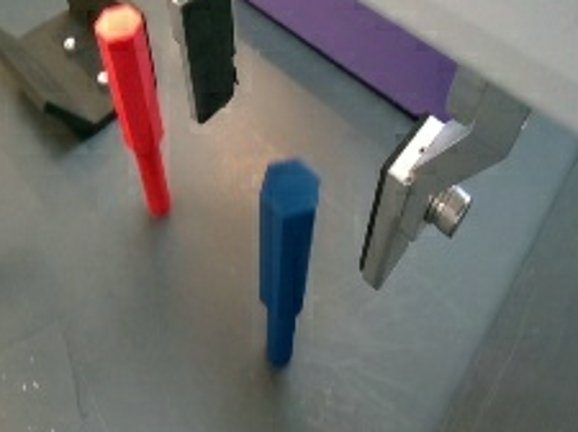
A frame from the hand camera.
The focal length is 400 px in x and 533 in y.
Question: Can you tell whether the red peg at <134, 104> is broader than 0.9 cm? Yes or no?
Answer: Yes.

